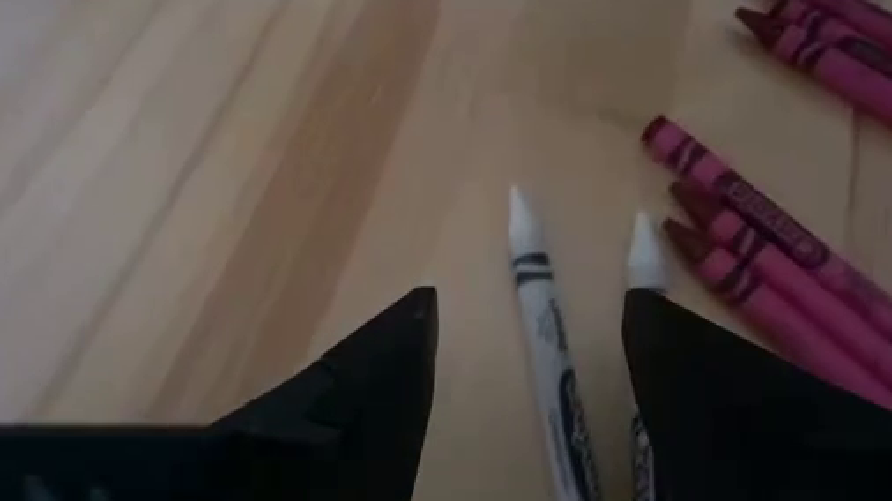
### A vertical line starts at the photo's centre and slides sideways. To reach a side edge without ever crossing the magenta crayon seen at <674, 145>, which way should it slide, left or right?
left

### Suppose a fan blew on the magenta crayon seen at <674, 145> from the side that faces the centre of the picture. Which way would it get pushed, right or left?
right

